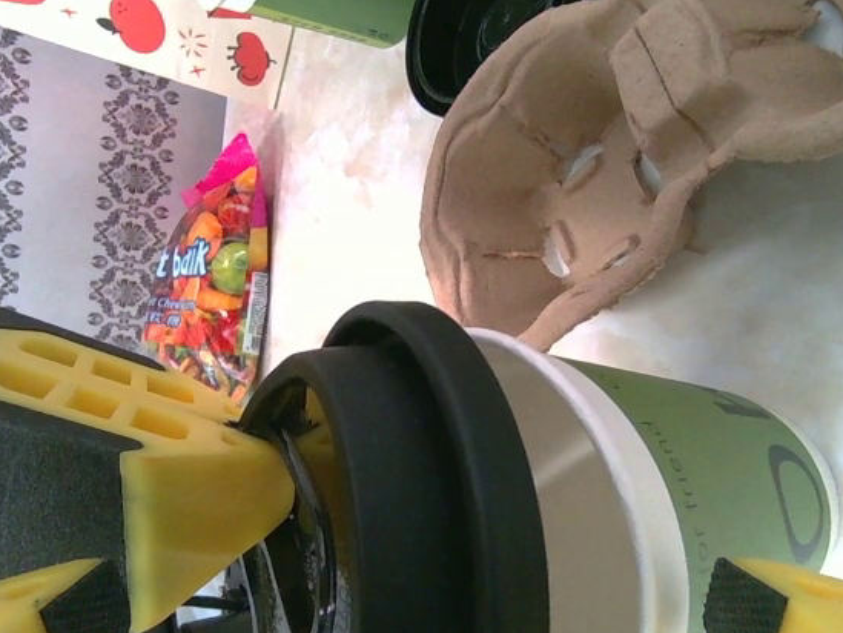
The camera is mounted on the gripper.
Q1. Across the image, toward the candy bag at pixel (217, 280), which way does the takeout coffee need to go? Left or right?
A1. Left

Q2. With a forward move of 70 cm, do the fingertips end up short of where they'd be level with the candy bag at pixel (217, 280)?
A2. Nope

Q3. Suppose the takeout coffee doesn't move. Would the candy bag at pixel (217, 280) have to travel farther from the camera or closer to the camera to reach it?
A3. Closer

